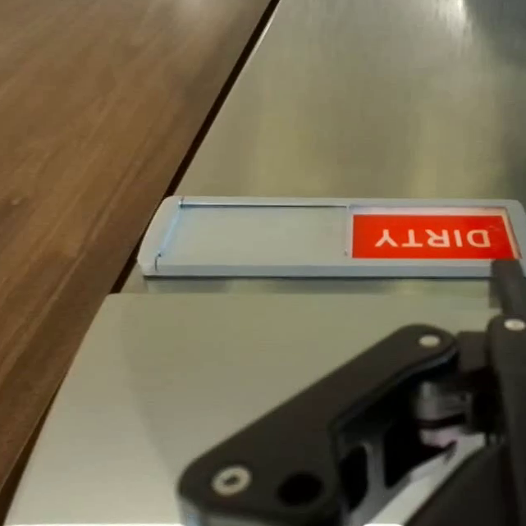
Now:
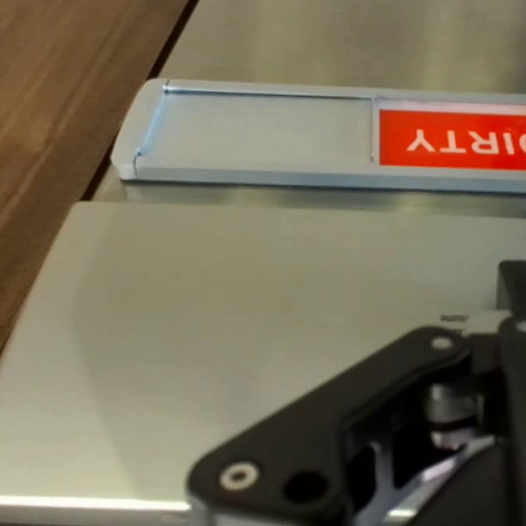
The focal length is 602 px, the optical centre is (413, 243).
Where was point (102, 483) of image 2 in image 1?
[128, 511]
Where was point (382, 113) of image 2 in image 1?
[355, 217]
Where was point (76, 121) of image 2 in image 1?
[105, 232]
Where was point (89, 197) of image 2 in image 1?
[117, 290]
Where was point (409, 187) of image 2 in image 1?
[376, 275]
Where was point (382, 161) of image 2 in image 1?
[354, 255]
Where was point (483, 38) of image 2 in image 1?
[441, 155]
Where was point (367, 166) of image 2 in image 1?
[342, 259]
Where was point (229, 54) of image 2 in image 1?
[232, 174]
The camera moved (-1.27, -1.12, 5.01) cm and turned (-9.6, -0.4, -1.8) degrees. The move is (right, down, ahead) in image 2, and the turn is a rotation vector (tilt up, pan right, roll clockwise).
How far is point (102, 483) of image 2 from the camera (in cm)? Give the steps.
Same point in image 1: (128, 511)
Lens distortion: small
With the camera's turn undone = (128, 511) rotated by (9.6, 0.4, 1.8) degrees = (143, 389)
Parallax in y = 389 - 483 = -94 px
Pixels from centre = 389 - 243 = 146 px
Depth = (focal length × move down - pixels from centre × move ahead) / parallax = (602 × (-1.12) - 146 × 5.01) / (-94) = (-674.24 - 731.46) / (-94) = -1405.7 / (-94) = 15.0 cm
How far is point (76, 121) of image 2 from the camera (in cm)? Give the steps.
Same point in image 1: (105, 232)
Lens distortion: small
With the camera's turn undone = (105, 232) rotated by (9.6, 0.4, 1.8) degrees = (107, 120)
Parallax in x = 107 - 76 = 31 px
Pixels from centre = 107 - 413 = -306 px
Depth = (focal length × move right - pixels from centre × move ahead) / parallax = (602 × (-1.27) - (-306) × 5.01) / 31 = (-764.54 - (-1533.06)) / 31 = 768.52 / 31 = 24.8 cm
